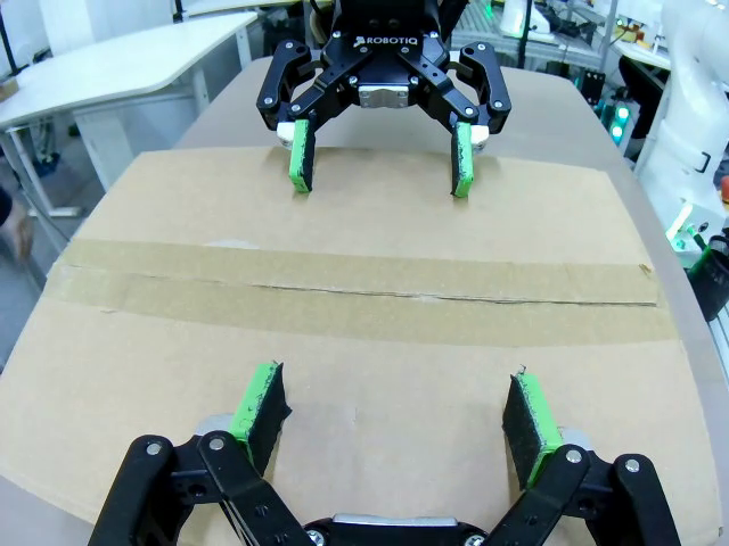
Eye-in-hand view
### Report the point-to-point distance between the spot at pixel 686,213 and the spot at pixel 122,504. [centimetres] Just the number.
75

### depth of the spot at pixel 706,151
[centimetres] Just the number.
45

### Give the depth of the spot at pixel 122,504 relative to the camera. [centimetres] Just the number.
7

### What's the length of the vector from the spot at pixel 285,127 to the spot at pixel 706,151, in centimetres? Just the number.
61

### How far is the spot at pixel 686,213 from where the picture was taken, in centimetres? Just the number.
53

### Can you estimate how far the spot at pixel 497,110 is from the spot at pixel 702,152, in centimetres? Just the number.
49

### What is the depth value of the spot at pixel 702,152, in centimetres? Just the number.
46

### how far away is the spot at pixel 497,110 from the camera in this shot
[centimetres] Just the number.
23

